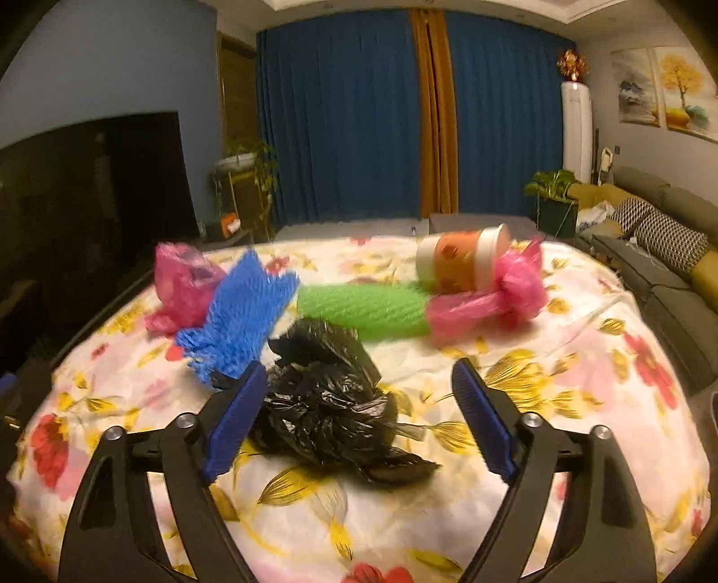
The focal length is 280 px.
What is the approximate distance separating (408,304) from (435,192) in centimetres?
279.7

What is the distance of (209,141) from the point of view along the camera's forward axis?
1.640 metres

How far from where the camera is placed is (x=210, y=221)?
5.085 feet

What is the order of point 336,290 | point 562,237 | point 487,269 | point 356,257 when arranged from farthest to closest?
point 562,237
point 356,257
point 336,290
point 487,269

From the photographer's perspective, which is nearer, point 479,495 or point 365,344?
point 479,495

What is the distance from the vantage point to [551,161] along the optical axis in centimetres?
223.7

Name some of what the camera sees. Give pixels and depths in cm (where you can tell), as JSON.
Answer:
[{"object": "crumpled black bag", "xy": [327, 398], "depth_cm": 13.1}, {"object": "floral cloth-covered table", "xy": [560, 350], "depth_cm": 16.1}, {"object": "pink bag", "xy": [184, 282], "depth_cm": 22.1}, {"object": "white floor air conditioner", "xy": [576, 130]}, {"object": "paper cup", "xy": [462, 260], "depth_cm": 22.0}]

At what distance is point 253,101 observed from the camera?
2.283 meters

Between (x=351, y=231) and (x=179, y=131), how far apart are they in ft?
6.102

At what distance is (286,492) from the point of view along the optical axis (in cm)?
12.0

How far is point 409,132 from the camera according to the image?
243.6 centimetres

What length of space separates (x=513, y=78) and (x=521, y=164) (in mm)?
993

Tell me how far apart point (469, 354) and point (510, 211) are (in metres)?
3.041

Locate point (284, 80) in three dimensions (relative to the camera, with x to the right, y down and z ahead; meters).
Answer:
(-0.783, -2.255, 2.236)

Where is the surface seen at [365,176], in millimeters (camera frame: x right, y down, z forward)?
(83, -1207, 2725)

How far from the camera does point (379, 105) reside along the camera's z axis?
2.330 m

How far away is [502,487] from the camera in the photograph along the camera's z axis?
9.9 cm

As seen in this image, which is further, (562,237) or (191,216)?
(191,216)
